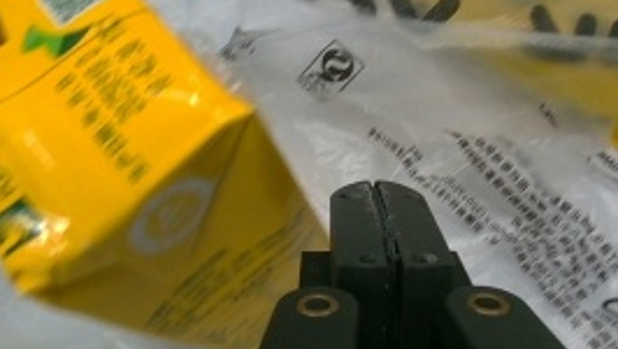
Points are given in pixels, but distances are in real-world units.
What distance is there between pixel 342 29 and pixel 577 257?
11.2cm

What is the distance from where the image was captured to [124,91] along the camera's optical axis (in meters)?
0.075

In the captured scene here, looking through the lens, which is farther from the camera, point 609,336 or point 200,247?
point 609,336

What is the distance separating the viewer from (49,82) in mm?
78

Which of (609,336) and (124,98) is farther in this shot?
(609,336)

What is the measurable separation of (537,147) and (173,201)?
122mm

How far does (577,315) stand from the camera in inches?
5.58

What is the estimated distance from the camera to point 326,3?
20.4 centimetres

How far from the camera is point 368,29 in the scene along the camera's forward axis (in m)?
0.191

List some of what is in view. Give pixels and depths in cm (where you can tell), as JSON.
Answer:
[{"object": "printed bag film", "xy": [551, 196]}, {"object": "carton", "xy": [70, 152], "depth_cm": 7.2}]

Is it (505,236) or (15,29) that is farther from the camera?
(505,236)

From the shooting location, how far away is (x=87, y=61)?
0.256 feet

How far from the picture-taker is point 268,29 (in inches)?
7.92

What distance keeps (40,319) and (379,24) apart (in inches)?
6.46

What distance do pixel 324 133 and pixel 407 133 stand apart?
3.1cm

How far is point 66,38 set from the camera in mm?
81

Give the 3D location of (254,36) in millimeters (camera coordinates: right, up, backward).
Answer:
(-21, 54, -203)

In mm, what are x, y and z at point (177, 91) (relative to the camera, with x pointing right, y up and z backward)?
(-18, 11, -73)
